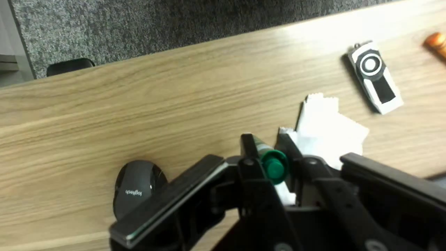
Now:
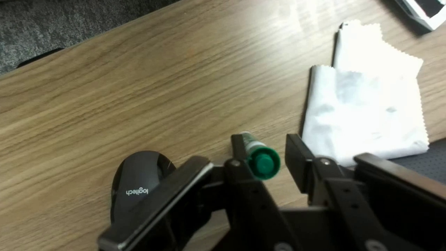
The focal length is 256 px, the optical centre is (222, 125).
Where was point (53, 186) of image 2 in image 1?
[71, 170]
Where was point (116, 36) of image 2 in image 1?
[131, 66]
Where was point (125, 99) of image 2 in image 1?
[133, 117]
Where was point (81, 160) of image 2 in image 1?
[94, 155]
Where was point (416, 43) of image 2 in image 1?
[369, 118]
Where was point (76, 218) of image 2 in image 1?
[86, 195]
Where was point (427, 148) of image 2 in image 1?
hidden
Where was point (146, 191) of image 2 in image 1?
[140, 193]
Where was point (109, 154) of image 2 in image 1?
[115, 155]
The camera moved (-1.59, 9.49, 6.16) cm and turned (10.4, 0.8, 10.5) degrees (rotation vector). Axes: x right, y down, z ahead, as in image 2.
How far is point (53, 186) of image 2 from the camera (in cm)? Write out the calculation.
Match in image 1: (71, 170)
Lens distortion: small
With the camera's turn undone = (71, 170) rotated by (-10.4, -0.8, -10.5) degrees = (73, 250)
Disparity in y = 250 - 186 = 64 px
Pixels from centre = 250 - 125 = 125 px
Depth = (focal length × move down - pixels from centre × move ahead) / disparity = (256 × 9.49 - 125 × 6.16) / 64 = (2429.44 - 770) / 64 = 1659.44 / 64 = 25.9 cm
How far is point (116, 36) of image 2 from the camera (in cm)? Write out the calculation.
Match in image 1: (131, 66)
Lens distortion: small
With the camera's turn undone = (131, 66) rotated by (-10.4, -0.8, -10.5) degrees = (124, 131)
Disparity in y = 131 - 36 = 95 px
Pixels from centre = 131 - 125 = 6 px
Depth = (focal length × move down - pixels from centre × move ahead) / disparity = (256 × 9.49 - 6 × 6.16) / 95 = (2429.44 - 36.96) / 95 = 2392.48 / 95 = 25.2 cm
